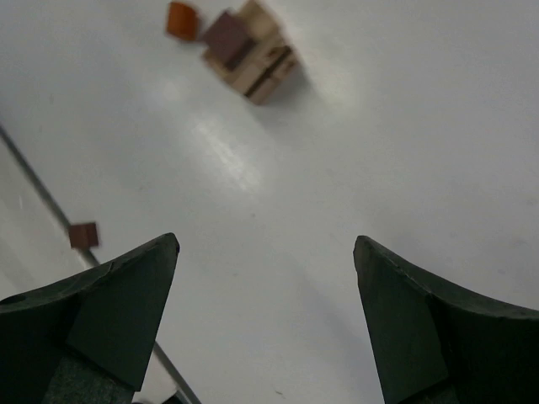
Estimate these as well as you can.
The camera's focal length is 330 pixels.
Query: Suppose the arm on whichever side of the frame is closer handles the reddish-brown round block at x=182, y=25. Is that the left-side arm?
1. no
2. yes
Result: 2. yes
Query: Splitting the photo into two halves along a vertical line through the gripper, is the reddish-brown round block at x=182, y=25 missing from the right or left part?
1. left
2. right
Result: 2. right
